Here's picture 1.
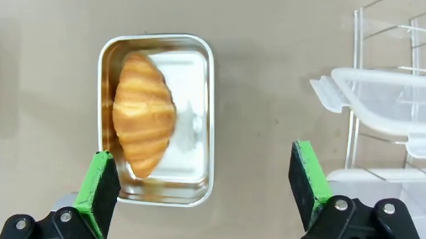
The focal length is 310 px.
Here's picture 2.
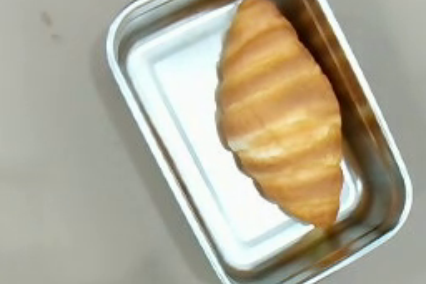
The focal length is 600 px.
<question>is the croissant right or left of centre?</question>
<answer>Right</answer>
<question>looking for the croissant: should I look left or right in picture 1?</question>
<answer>Left</answer>
